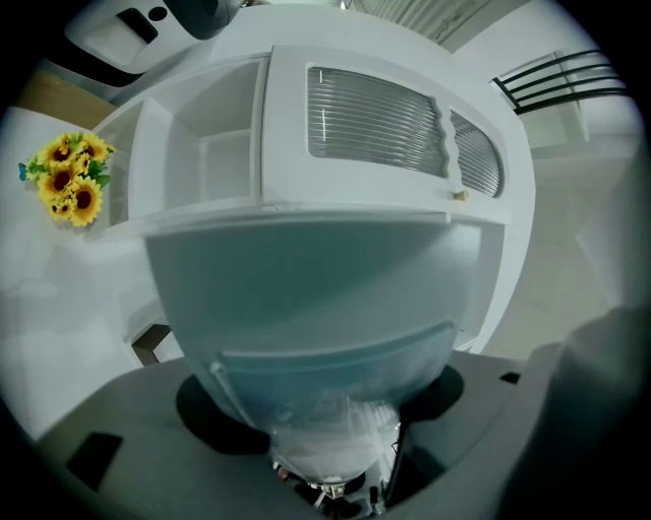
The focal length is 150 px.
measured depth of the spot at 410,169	20 cm.
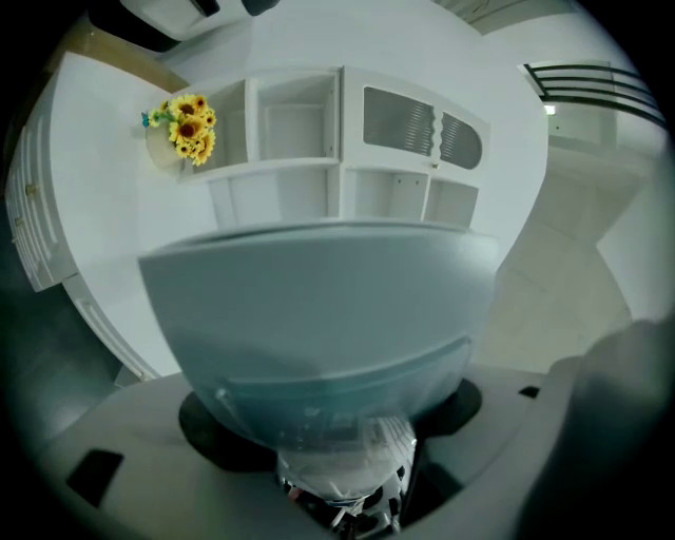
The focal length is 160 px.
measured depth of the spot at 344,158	39 cm.
